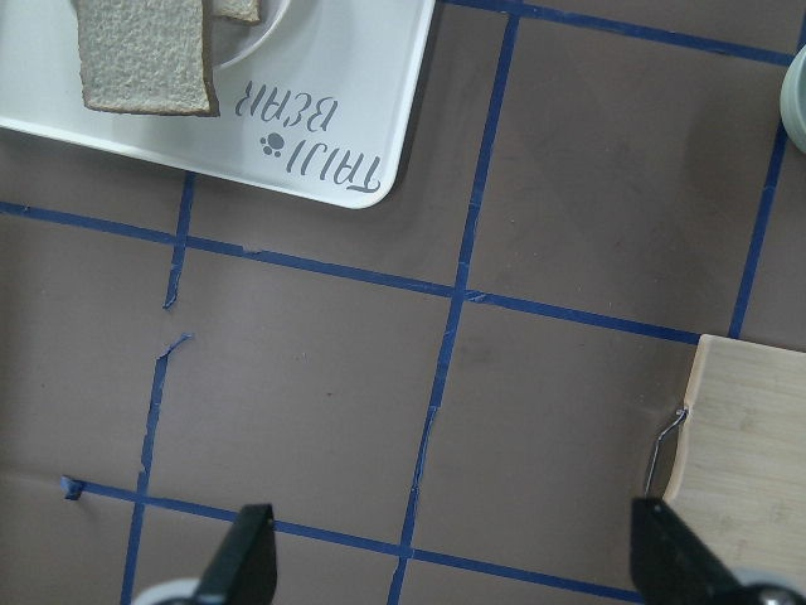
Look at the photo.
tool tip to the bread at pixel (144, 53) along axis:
11.5 in
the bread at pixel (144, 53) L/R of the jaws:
Left
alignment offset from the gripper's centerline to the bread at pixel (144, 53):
Left: 8.2 in, up: 8.6 in
